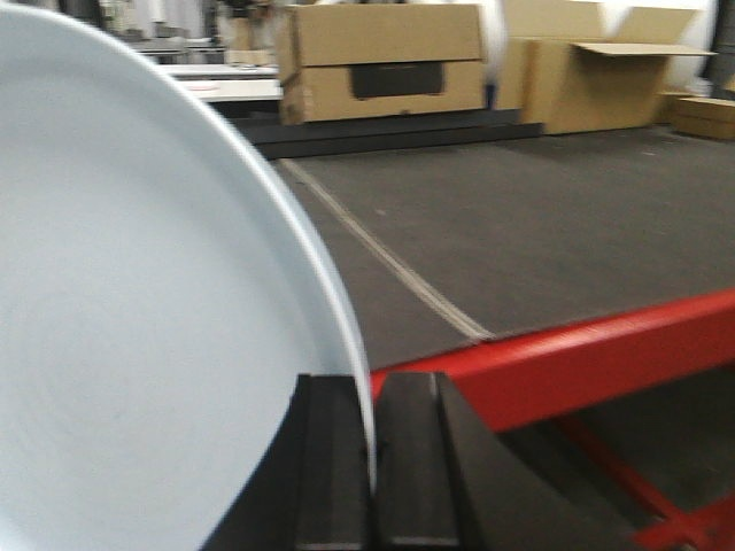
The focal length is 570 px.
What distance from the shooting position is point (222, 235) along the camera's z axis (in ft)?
0.43

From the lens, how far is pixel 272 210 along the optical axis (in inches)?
4.61

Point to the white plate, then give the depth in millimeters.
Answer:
(138, 311), 145 millimeters

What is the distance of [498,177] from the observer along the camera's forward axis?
1307mm

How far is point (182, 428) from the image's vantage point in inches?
5.63

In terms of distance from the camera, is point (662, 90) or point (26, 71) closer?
point (26, 71)

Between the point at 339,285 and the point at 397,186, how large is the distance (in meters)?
1.14

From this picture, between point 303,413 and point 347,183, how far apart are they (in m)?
1.20

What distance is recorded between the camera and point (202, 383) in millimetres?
142

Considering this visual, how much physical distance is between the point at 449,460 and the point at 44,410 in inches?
4.70

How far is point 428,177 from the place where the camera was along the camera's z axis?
1.31 metres

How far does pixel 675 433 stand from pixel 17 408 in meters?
2.15

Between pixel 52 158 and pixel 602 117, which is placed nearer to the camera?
pixel 52 158

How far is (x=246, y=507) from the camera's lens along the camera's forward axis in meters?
0.07

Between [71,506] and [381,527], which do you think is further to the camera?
[71,506]

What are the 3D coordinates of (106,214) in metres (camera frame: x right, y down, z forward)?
(-0.064, -0.010, 0.144)

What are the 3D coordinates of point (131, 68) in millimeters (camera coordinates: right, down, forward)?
(-48, -39, 120)

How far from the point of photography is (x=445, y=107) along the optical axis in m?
1.60
